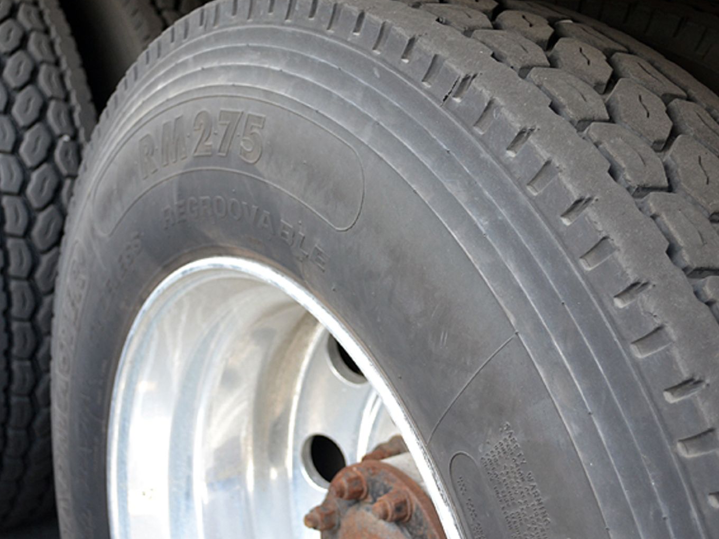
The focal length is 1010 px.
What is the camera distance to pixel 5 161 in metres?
2.01

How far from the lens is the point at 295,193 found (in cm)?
109

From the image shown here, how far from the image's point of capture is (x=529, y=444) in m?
0.85

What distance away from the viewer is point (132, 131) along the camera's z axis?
1.39m

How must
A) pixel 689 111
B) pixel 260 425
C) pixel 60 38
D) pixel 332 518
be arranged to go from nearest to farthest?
pixel 689 111 → pixel 332 518 → pixel 260 425 → pixel 60 38

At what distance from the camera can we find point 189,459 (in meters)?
1.58

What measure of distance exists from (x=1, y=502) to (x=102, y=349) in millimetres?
956

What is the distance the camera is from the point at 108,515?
159cm

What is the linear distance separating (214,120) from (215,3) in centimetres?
22

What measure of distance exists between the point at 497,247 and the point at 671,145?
200 mm

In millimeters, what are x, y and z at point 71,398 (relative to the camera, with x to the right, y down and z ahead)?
(-458, 205, 1608)

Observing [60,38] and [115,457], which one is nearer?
[115,457]

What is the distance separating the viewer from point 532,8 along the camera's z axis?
1.17 meters

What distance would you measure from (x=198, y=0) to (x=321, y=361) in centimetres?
108

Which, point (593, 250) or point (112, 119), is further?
point (112, 119)

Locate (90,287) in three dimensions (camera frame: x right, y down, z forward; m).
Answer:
(-0.40, 0.03, 1.50)

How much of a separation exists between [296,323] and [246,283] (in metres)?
0.16

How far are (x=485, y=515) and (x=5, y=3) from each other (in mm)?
1728

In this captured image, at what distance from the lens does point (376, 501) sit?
1.25 meters

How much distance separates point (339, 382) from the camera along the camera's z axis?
5.05ft

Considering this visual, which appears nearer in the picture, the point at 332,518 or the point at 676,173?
the point at 676,173

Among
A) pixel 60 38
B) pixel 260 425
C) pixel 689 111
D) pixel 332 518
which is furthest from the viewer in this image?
pixel 60 38

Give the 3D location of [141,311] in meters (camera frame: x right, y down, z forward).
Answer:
(-0.31, 0.06, 1.41)
